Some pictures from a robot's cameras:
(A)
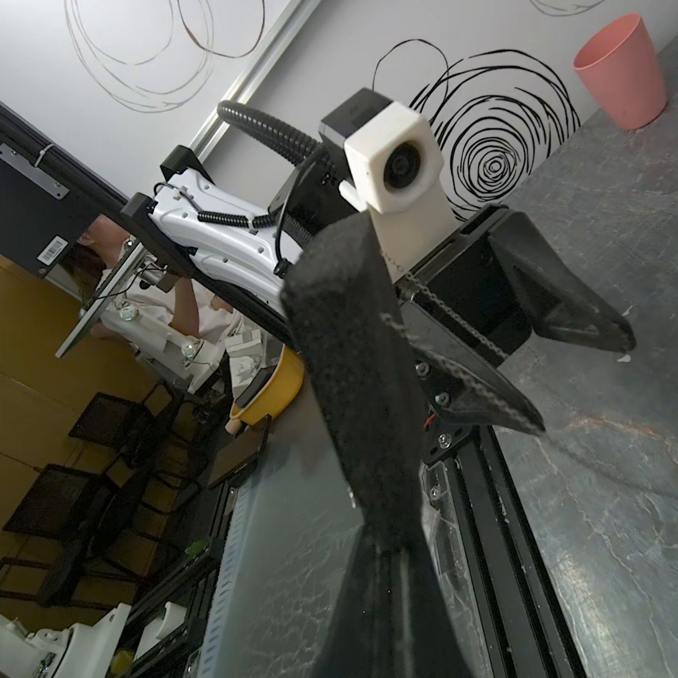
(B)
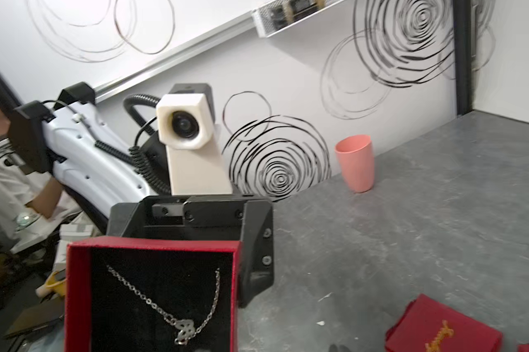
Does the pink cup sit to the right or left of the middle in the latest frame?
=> Right.
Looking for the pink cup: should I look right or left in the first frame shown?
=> Right.
